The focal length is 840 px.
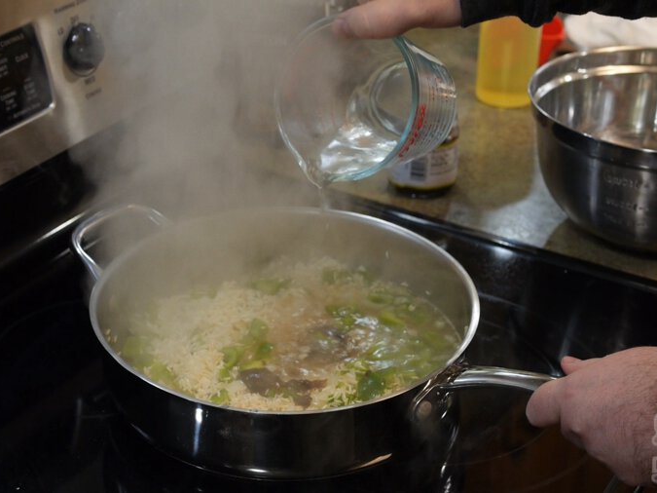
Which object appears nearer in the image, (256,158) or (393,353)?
(393,353)

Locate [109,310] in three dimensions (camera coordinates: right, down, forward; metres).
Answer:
(-0.25, 0.07, 0.96)

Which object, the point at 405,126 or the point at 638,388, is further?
the point at 405,126

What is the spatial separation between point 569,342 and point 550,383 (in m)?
0.29

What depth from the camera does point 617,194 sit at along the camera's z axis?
43.6 inches

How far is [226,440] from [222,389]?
0.50ft

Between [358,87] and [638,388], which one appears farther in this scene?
[358,87]

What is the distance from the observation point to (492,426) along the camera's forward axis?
91 cm

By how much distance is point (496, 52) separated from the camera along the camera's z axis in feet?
5.14

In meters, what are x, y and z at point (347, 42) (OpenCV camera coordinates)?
(0.02, -0.24, 1.01)

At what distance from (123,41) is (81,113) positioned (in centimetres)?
10

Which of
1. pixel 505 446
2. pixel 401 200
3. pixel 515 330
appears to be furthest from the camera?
pixel 401 200

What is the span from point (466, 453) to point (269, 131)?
632mm

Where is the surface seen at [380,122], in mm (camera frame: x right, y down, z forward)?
(64, -155, 1050)

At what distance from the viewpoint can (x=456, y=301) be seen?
3.41 feet

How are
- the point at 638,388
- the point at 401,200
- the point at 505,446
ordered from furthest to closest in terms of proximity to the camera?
1. the point at 401,200
2. the point at 505,446
3. the point at 638,388

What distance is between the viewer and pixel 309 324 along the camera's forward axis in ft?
3.45

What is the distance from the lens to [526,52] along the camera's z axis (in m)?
1.57

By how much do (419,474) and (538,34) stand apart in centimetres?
101

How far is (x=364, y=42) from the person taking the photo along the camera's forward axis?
1024mm

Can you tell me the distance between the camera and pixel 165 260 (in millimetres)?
1064

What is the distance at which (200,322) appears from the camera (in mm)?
1049

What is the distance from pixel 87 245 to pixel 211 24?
13.1 inches
